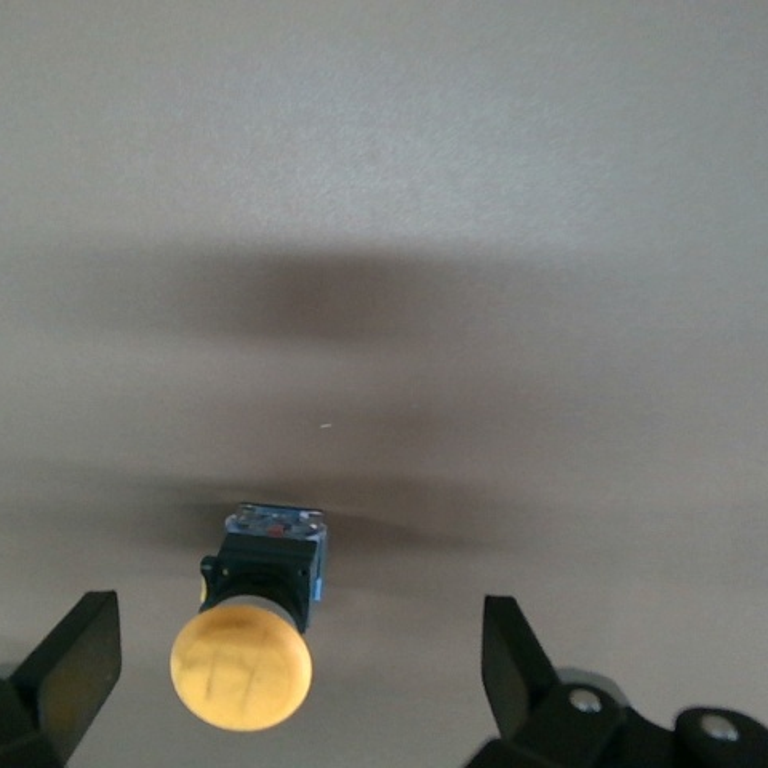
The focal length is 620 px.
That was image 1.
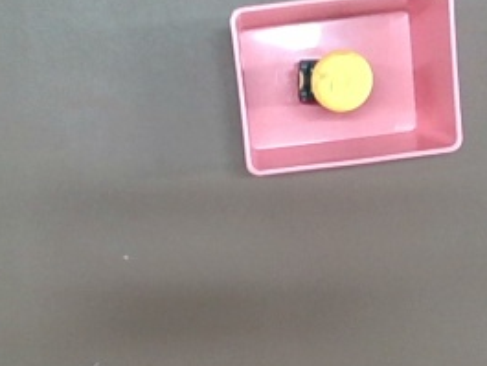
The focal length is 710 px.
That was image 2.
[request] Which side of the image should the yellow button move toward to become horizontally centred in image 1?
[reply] right
